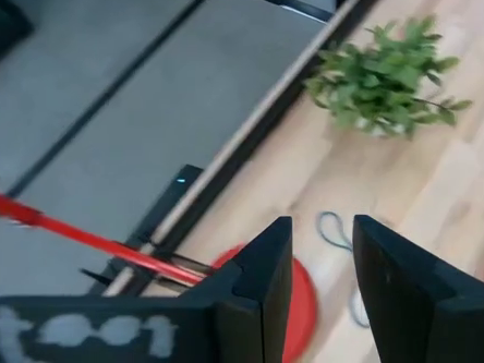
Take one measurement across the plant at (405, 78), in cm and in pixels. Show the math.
Actual size ≈ 16.7 cm
Edges: (320, 105), (457, 62)
Apparent size = sqrt((457 - 320)^2 + (105 - 62)^2) = 144 px
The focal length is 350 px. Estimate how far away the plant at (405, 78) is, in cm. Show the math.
Depth = focal length * actual size / apparent size = 350 * 16.7 / 144 = 40.6 cm
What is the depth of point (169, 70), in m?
1.85
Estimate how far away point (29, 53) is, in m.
2.14
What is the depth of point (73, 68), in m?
2.01
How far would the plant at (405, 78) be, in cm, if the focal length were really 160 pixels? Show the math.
Depth = focal length * actual size / apparent size = 160 * 16.7 / 144 = 18.6 cm
